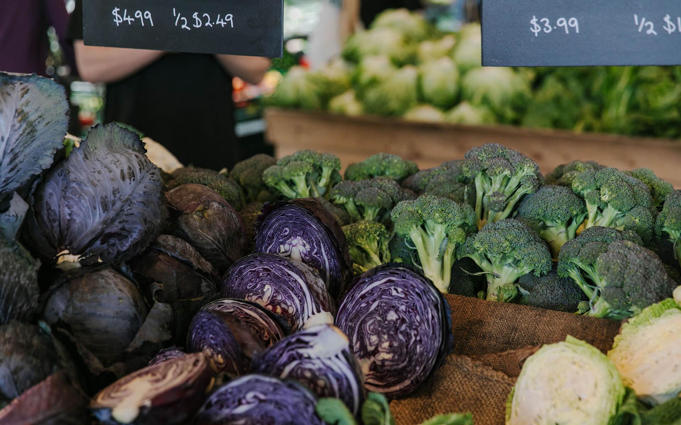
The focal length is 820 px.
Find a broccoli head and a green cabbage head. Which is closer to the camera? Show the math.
Broccoli head: at (615, 272), depth ≈ 115.4 cm
Green cabbage head: at (566, 387), depth ≈ 103.0 cm
Depths: 103.0 < 115.4
Answer: green cabbage head
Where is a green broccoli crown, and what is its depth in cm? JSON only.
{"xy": [509, 247], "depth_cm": 124.5}
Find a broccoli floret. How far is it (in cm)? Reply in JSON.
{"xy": [434, 232], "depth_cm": 131.7}
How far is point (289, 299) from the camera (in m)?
1.18
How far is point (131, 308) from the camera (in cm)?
105.0
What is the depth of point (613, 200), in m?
1.27
